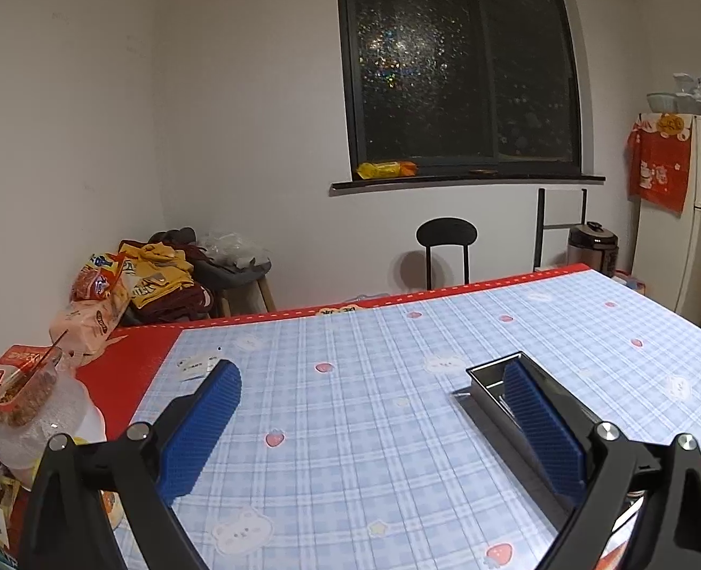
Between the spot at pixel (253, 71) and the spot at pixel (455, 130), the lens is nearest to the spot at pixel (253, 71).
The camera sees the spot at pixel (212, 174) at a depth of 4.1 feet.
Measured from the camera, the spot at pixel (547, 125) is 4.8 feet away.
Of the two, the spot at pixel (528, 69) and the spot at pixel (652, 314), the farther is the spot at pixel (528, 69).
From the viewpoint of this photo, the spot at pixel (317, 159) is 4.2 feet away.
